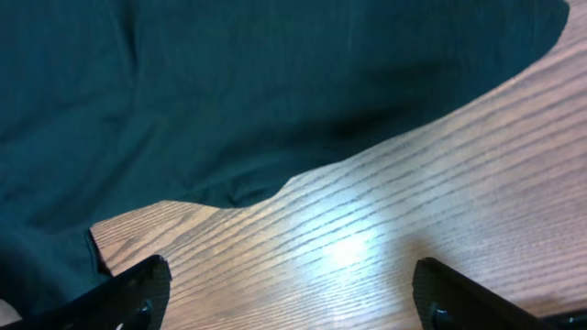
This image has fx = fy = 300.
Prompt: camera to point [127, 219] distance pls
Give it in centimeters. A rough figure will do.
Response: about 29 centimeters

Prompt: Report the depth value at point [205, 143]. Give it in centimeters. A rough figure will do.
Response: about 25 centimeters

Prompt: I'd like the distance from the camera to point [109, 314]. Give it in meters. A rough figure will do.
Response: about 0.07 meters

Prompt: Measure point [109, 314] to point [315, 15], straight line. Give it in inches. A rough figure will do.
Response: about 8 inches

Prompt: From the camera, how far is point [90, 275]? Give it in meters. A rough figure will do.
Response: about 0.32 meters

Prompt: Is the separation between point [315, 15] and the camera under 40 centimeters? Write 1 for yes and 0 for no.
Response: 1

